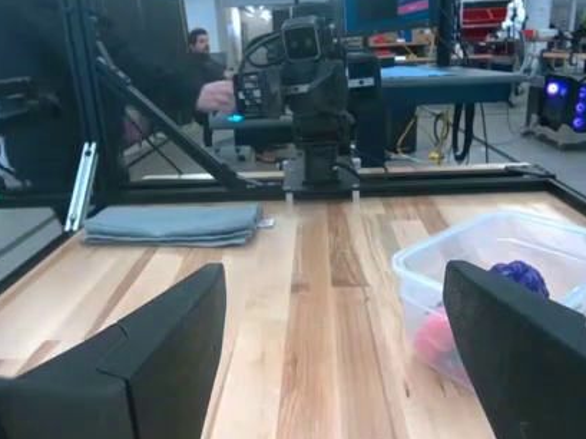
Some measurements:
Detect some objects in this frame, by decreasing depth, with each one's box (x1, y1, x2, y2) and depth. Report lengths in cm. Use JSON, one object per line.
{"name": "black desk", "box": [381, 66, 527, 152], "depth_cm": 115.2}
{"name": "folded gray cloth", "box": [85, 204, 261, 247], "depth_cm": 62.3}
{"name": "pink ball", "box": [416, 307, 456, 364], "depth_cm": 35.2}

